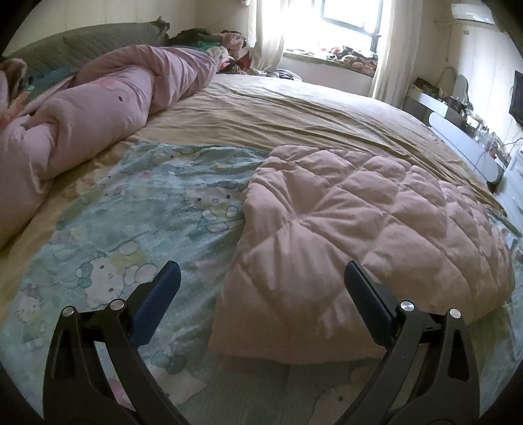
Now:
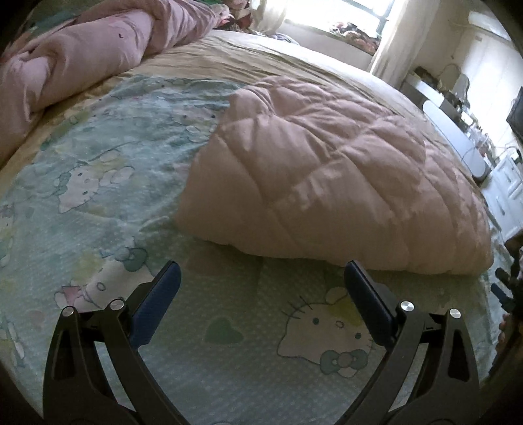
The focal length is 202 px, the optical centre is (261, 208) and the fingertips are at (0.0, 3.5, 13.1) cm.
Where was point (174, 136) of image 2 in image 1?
[191, 225]
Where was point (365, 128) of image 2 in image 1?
[386, 218]
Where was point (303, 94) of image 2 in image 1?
[320, 175]
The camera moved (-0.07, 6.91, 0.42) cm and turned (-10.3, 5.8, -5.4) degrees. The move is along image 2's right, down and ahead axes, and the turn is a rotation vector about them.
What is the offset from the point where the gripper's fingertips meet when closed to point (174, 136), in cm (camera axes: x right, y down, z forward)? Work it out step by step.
Match in image 1: (191, 225)
Lens distortion: too large to triangulate
Depth by eye ≈ 25.6 cm
Right of the camera ≈ -12.4 cm
Down from the camera ≈ -10.3 cm
Offset = (right, down, depth) - fingertips = (-12.4, -10.3, 25.6) - (0.0, 3.5, 13.1) = (-12.4, -13.8, 12.5) cm
Between the fingers? no
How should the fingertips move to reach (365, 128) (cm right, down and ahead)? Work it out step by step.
Match in image 1: (386, 218)
Lens distortion: too large to triangulate
Depth by eye ≈ 17.8 cm
Right of the camera ≈ 10.8 cm
Down from the camera ≈ -8.3 cm
Offset = (right, down, depth) - fingertips = (10.8, -8.3, 17.8) - (0.0, 3.5, 13.1) = (10.8, -11.8, 4.7) cm
Between the fingers? no
